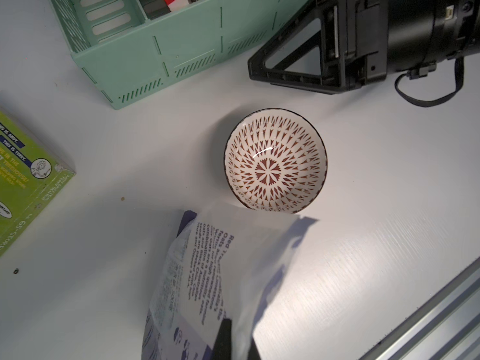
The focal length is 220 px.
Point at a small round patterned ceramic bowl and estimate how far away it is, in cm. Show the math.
Pixel: (274, 156)
Opposite edges: (224, 154), (327, 165)
Apparent size = √((327 - 224)² + (165 - 154)²) = 104 px
True size ≈ 12.1 cm
Distance = focal length · true size / apparent size = 220 · 12.1 / 104 = 25.6 cm
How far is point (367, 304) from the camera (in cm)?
27.5
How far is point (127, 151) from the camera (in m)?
0.291
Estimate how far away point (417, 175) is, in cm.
29.9
